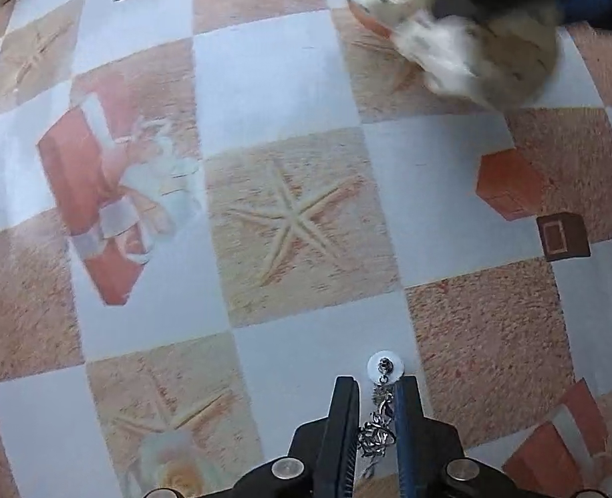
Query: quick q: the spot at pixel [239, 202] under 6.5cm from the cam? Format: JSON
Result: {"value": false}
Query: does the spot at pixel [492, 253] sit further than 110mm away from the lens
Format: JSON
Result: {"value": true}
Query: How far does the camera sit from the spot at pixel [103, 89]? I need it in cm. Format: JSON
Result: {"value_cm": 17.1}
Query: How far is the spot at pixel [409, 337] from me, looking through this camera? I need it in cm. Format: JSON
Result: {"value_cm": 14.8}
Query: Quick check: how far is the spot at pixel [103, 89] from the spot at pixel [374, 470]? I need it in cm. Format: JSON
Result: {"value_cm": 20.5}
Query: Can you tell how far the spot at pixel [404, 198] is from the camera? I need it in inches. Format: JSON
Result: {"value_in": 6.2}
